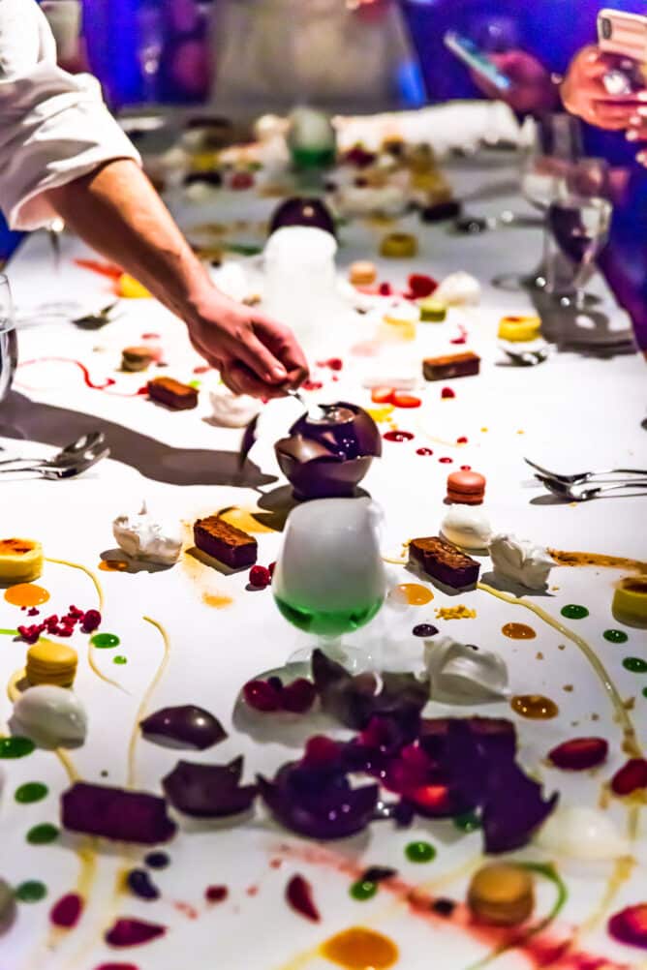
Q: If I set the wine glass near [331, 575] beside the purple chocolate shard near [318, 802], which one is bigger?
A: The wine glass
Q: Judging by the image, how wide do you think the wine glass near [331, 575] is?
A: 0.08 m
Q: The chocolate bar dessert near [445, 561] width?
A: 0.03 m
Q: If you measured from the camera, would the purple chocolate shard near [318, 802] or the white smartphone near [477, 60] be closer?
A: The purple chocolate shard
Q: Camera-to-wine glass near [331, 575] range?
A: 1.46 m
